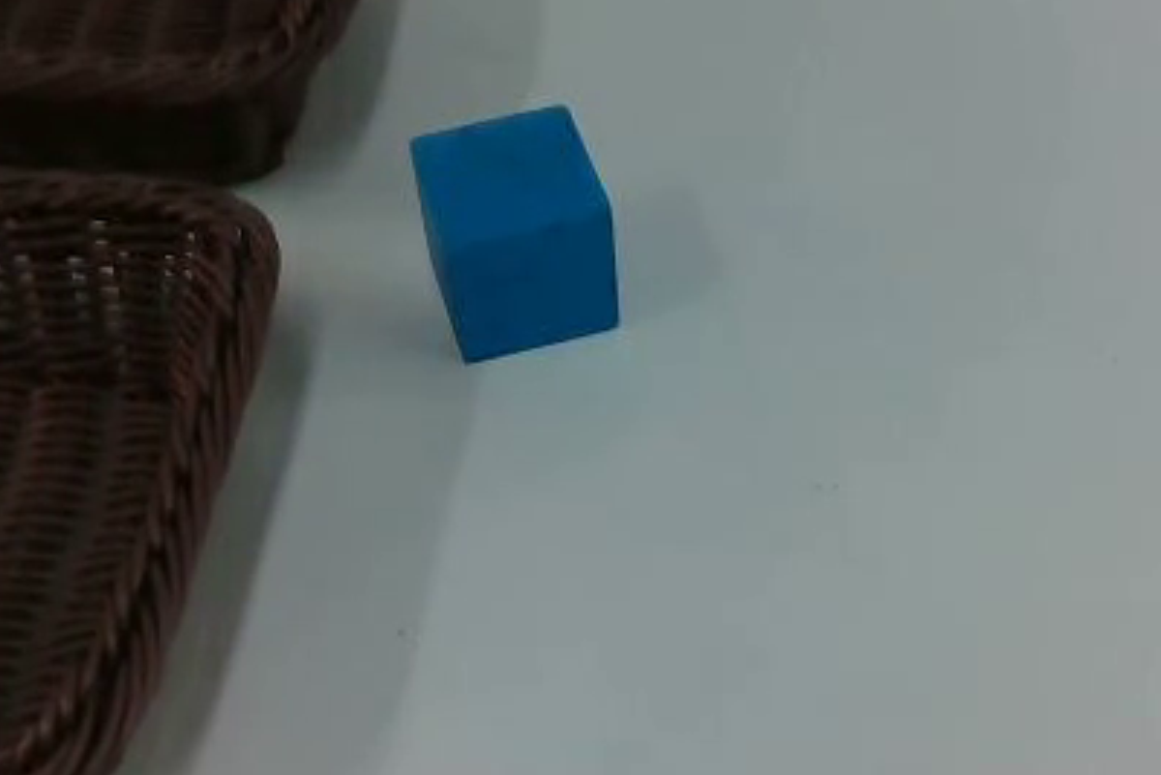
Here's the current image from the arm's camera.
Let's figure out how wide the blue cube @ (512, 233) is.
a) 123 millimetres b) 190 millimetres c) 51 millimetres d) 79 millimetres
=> c
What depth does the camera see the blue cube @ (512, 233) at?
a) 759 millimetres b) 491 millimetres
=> b
